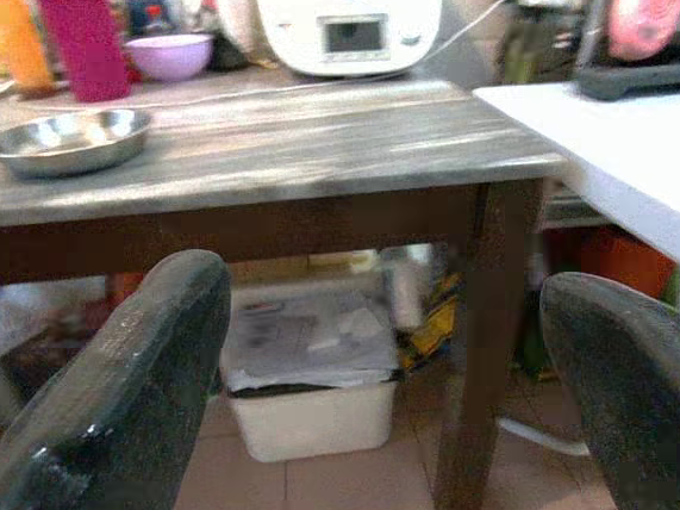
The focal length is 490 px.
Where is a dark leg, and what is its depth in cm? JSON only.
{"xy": [497, 252], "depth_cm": 51.1}
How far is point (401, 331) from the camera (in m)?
1.02
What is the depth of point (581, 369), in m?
0.09
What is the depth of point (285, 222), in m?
0.46
